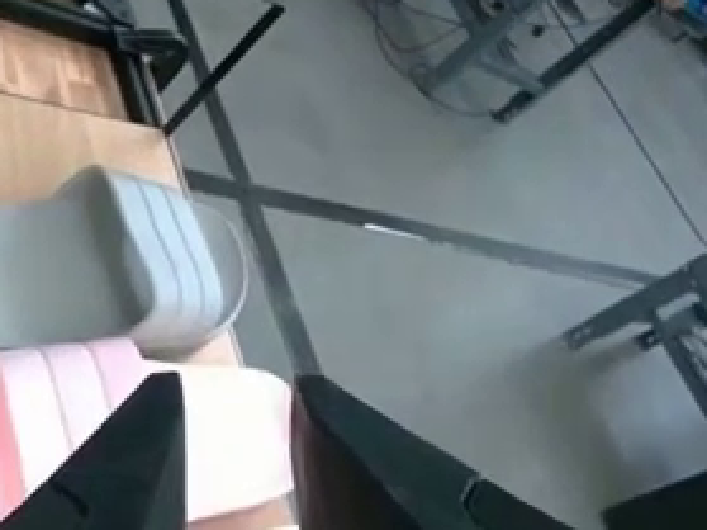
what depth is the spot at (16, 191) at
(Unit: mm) 459 millimetres
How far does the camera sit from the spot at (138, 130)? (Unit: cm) 56.9 centimetres
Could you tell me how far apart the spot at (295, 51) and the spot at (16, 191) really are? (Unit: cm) 252.8 centimetres
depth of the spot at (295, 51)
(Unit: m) 2.890 metres
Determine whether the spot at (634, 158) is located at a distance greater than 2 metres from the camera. Yes
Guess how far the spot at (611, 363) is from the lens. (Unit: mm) 3249 millimetres
